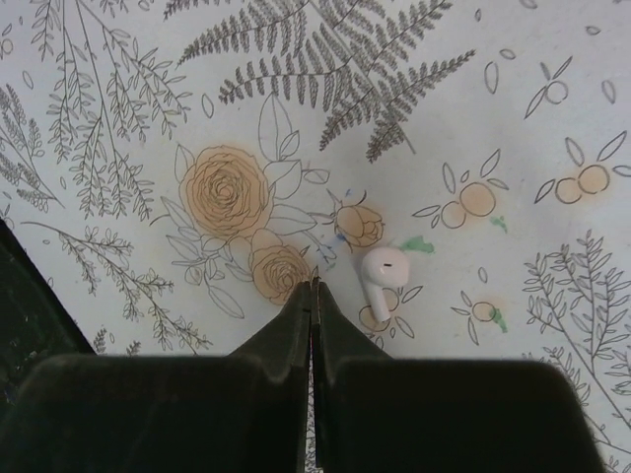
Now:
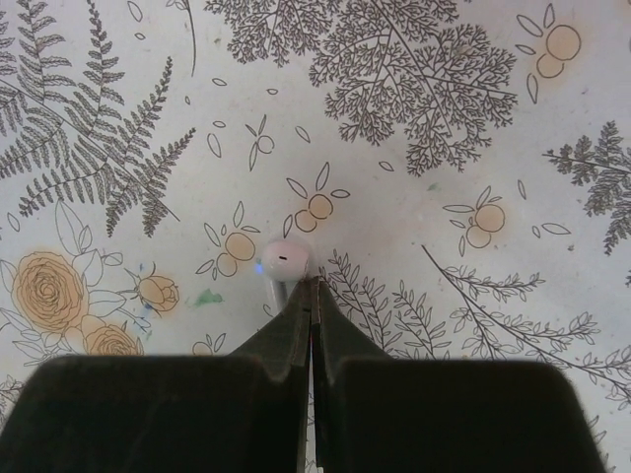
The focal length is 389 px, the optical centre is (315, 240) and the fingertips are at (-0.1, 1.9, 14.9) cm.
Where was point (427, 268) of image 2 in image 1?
out of view
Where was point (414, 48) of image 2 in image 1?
out of view
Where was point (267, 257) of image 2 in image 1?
[505, 218]
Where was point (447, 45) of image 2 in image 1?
out of view
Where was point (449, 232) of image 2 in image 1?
out of view
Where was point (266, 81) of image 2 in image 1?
[591, 15]
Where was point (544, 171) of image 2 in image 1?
out of view
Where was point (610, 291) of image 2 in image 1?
out of view
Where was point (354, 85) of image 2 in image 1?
out of view
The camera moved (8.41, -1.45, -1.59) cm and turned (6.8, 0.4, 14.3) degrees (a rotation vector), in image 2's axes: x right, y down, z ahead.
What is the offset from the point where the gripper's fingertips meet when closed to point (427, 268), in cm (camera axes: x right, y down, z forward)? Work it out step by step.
Same point in image 1: out of view, so can't triangulate
Depth by eye ≈ 14.3 cm
Right of the camera = (x - centre x) · depth / focal length = (427 - 315) · 14.3 / 389 = 4.1 cm
Down from the camera = (y - centre y) · depth / focal length = (268 - 240) · 14.3 / 389 = 1.0 cm
From the fingertips = (right, down, depth) - fingertips = (4.1, 1.0, 14.3) - (-0.1, 1.9, 14.9) = (4.2, -0.9, -0.6) cm
If I closed now, would that point be between the fingertips? maybe
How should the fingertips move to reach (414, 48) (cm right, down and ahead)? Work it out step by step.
Same point in image 1: out of view, so can't triangulate
Depth by eye ≈ 13.2 cm
Right of the camera = (x - centre x) · depth / focal length = (414 - 315) · 13.2 / 389 = 3.4 cm
Down from the camera = (y - centre y) · depth / focal length = (48 - 240) · 13.2 / 389 = -6.5 cm
From the fingertips = (right, down, depth) - fingertips = (3.4, -6.5, 13.2) - (-0.1, 1.9, 14.9) = (3.5, -8.4, -1.7) cm
If I closed now, would that point be between the fingertips? no
